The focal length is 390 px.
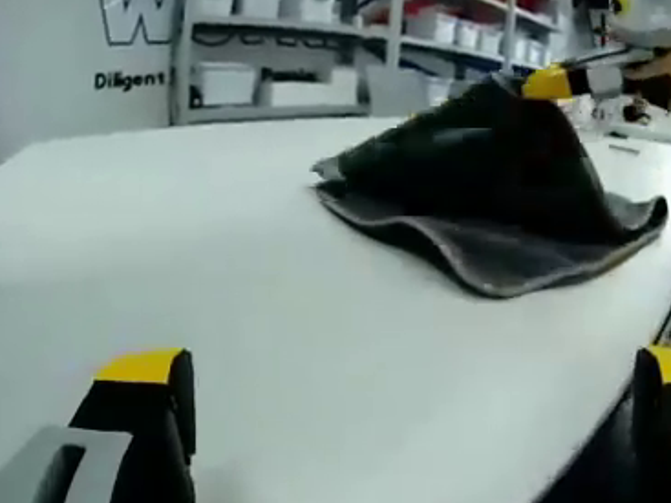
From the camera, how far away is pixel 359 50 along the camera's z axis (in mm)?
3077

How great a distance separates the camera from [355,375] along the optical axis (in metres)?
0.191

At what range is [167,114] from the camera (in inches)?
97.94

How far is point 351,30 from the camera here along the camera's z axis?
7.831 ft

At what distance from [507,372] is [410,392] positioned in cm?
5.3

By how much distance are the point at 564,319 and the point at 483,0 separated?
12.759 ft

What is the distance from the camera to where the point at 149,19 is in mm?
2127

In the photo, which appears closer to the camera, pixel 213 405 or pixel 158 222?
pixel 213 405

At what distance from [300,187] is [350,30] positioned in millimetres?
2349

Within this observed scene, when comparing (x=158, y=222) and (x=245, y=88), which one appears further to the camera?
(x=245, y=88)

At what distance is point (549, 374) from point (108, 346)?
0.807ft

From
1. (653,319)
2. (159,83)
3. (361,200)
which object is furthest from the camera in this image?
(159,83)

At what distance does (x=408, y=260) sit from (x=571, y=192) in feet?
0.571

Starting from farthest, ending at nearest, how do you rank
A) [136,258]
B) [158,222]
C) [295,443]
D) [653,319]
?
[158,222] → [136,258] → [653,319] → [295,443]

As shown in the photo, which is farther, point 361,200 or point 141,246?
point 361,200

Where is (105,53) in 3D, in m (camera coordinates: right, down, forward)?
(-1.656, -1.212, 2.057)

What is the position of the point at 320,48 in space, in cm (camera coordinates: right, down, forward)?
(-17.6, -166.7, 292.5)

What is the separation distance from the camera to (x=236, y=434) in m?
0.154

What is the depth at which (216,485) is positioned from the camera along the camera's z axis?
0.420ft

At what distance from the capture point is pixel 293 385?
0.605ft

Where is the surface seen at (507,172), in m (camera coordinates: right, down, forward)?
(0.168, -0.075, 0.349)

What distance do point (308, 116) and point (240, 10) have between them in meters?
0.935

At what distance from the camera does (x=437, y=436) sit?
0.497ft
